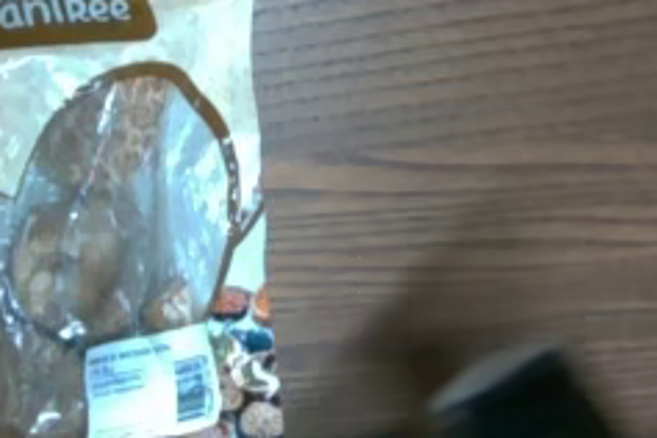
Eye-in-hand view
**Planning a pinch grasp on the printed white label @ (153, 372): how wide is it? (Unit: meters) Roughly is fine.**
Approximately 0.05m.

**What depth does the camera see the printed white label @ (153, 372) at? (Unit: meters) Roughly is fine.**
It's about 0.31m away.

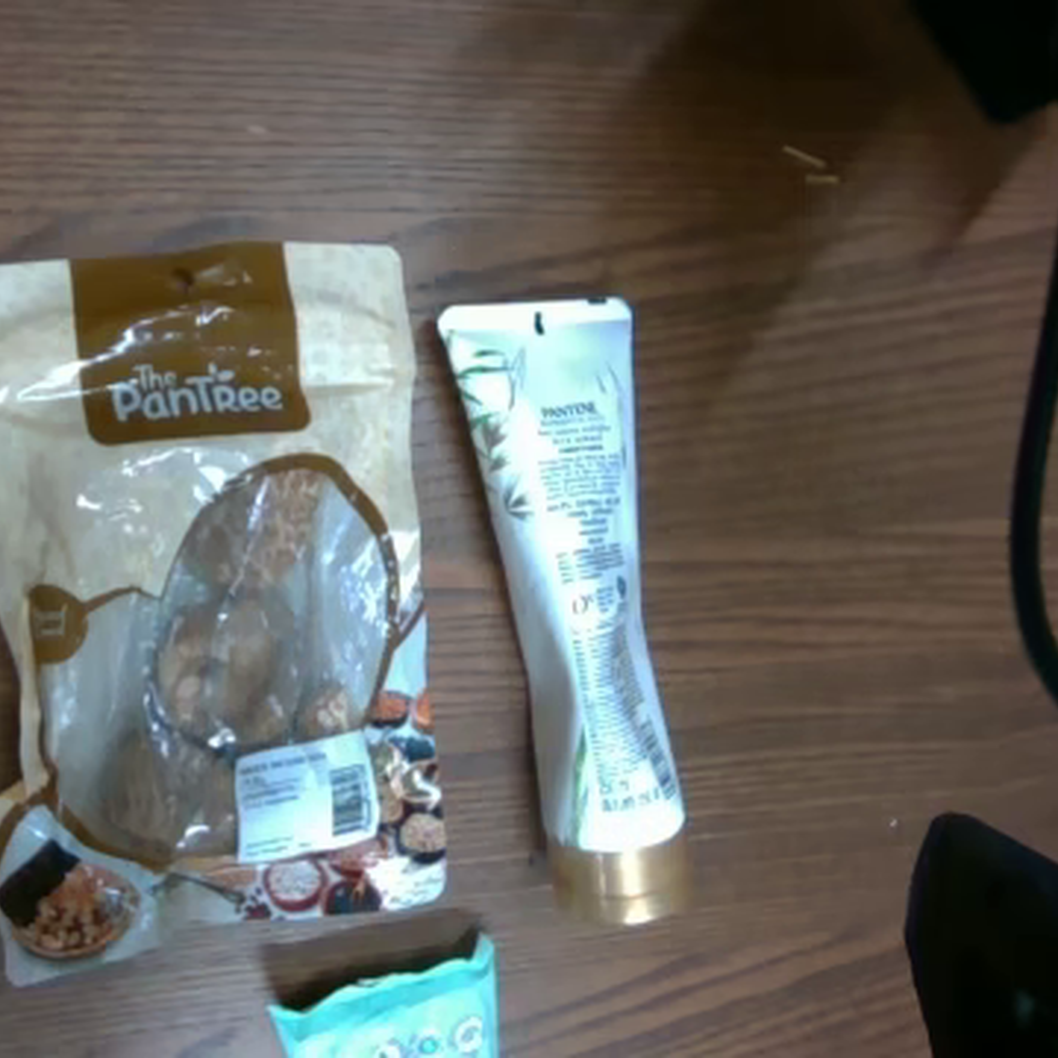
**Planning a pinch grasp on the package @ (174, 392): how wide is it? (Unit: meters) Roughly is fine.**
Approximately 0.13m.

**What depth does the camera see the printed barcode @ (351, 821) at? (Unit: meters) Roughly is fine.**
It's about 0.32m away.

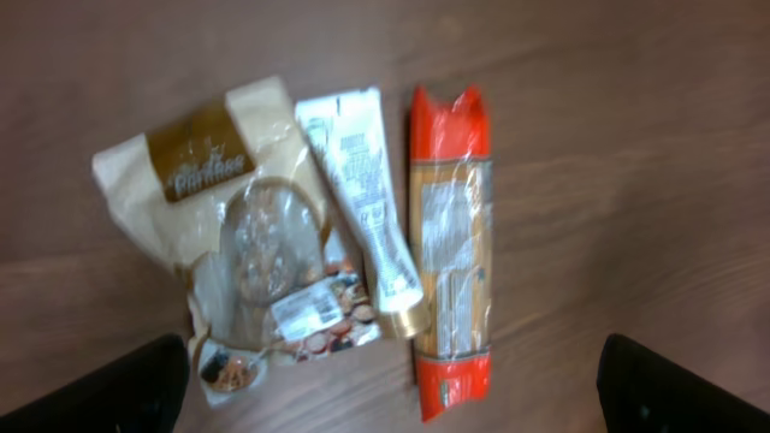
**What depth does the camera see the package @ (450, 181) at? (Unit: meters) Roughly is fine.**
It's about 0.34m away.

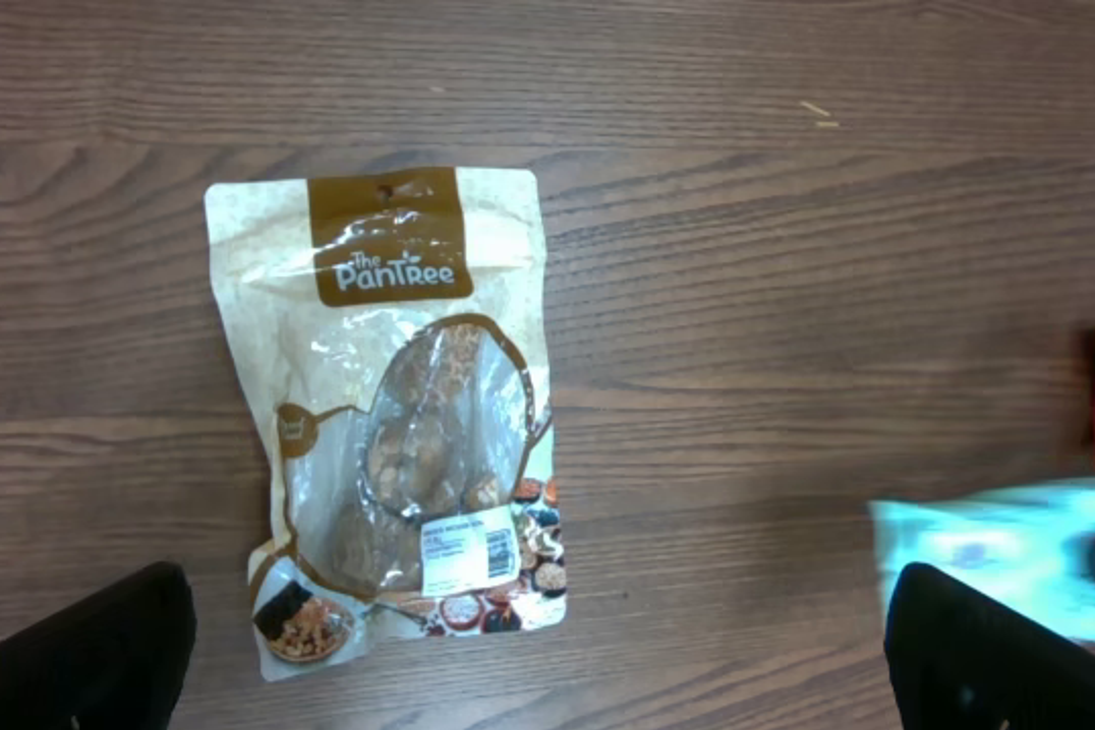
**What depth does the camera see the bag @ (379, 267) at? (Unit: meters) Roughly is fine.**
It's about 0.30m away.

